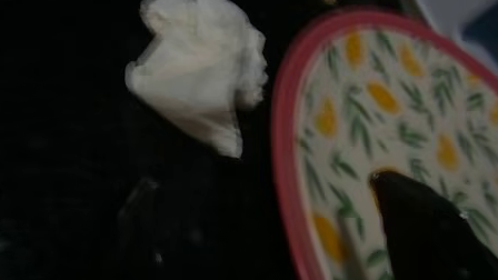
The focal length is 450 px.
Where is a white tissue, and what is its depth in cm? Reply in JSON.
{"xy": [201, 65], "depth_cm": 14.9}
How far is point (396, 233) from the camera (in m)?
0.09
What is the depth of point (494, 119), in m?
0.24
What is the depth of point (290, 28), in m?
0.21
